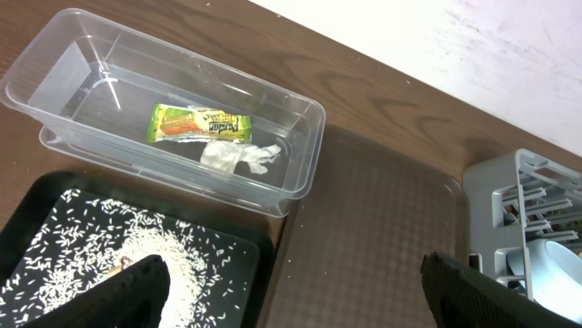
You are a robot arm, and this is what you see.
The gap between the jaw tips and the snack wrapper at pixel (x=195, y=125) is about 35.2 centimetres.
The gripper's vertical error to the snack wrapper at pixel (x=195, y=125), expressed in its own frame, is 5.9 centimetres down.
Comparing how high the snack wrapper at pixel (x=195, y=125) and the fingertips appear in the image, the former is higher.
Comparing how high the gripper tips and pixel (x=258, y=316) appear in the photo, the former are higher.
